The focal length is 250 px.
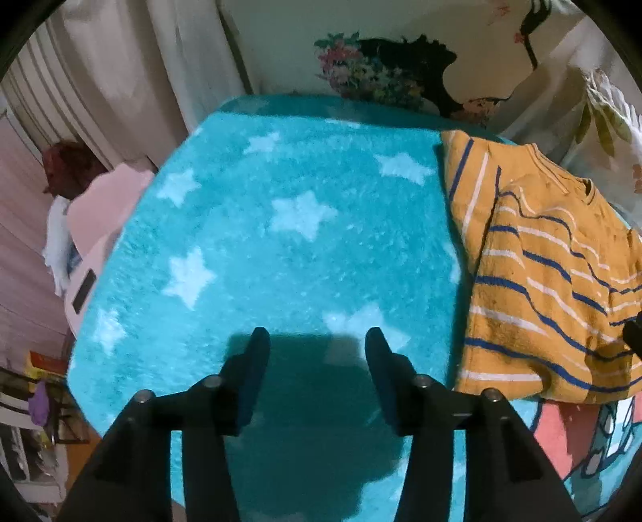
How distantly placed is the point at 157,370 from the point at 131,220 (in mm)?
170

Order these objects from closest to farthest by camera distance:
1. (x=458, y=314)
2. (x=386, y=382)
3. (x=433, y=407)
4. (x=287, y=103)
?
(x=433, y=407) < (x=386, y=382) < (x=458, y=314) < (x=287, y=103)

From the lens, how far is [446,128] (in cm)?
23.9

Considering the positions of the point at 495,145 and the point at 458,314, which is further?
the point at 495,145

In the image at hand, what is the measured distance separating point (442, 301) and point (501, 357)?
6.1 centimetres

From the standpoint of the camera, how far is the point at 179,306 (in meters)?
0.18

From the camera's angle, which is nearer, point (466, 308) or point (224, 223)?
point (466, 308)

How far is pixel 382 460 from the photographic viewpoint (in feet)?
0.40

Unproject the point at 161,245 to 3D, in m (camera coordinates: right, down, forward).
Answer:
(-0.150, -0.022, 0.203)

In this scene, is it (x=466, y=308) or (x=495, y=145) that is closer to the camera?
(x=466, y=308)

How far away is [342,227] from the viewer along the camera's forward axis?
194 millimetres

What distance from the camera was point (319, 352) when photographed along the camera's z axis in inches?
6.16

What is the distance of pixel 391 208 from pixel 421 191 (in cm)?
3.7

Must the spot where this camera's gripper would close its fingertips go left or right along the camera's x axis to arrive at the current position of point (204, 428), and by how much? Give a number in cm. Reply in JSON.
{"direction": "left", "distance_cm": 3.2}

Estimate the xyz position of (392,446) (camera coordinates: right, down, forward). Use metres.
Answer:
(0.049, 0.116, 0.124)

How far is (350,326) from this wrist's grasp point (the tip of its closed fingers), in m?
0.04

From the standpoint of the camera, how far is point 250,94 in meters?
0.35

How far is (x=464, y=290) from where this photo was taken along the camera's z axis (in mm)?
163

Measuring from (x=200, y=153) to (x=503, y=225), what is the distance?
0.32 meters

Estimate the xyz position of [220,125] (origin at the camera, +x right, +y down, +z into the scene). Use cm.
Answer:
(-13.4, -19.8, 27.9)

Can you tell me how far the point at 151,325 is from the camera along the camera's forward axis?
17.2 cm

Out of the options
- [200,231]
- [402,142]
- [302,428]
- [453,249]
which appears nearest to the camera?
[302,428]

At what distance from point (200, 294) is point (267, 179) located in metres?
0.12

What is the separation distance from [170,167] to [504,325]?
1.168ft

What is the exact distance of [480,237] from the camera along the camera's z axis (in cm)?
15.7

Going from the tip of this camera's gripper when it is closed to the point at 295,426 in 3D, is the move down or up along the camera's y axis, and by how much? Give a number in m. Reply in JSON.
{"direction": "down", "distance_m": 0.068}

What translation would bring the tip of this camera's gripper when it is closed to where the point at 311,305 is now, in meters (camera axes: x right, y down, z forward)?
(-0.004, -0.009, 0.039)
